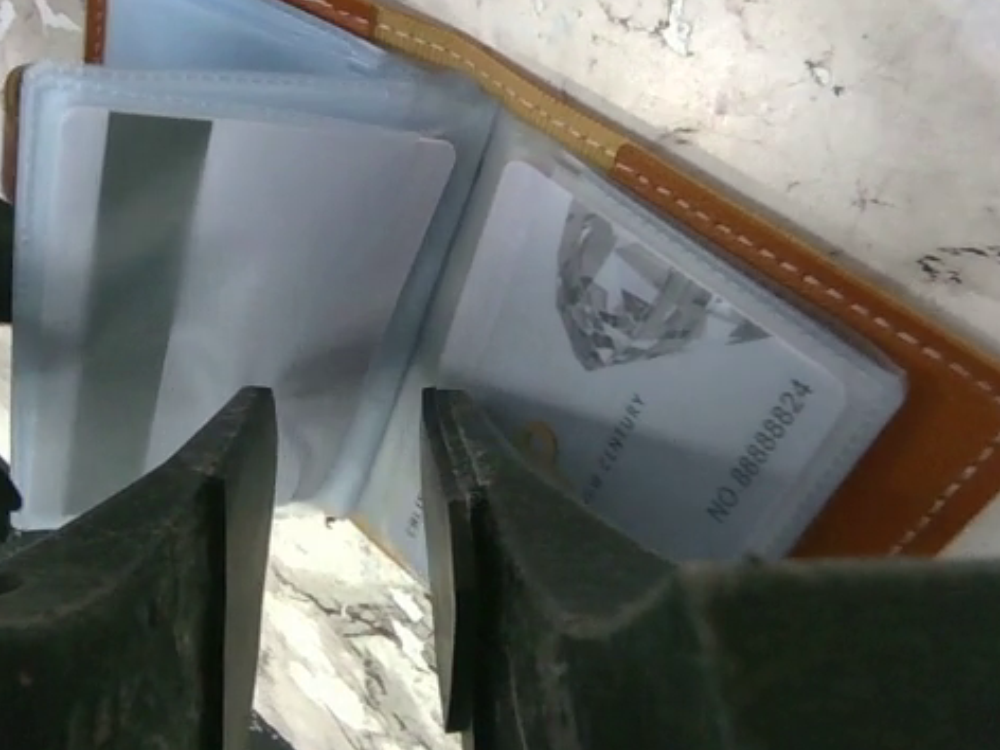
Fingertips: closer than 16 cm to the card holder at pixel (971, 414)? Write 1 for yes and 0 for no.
1
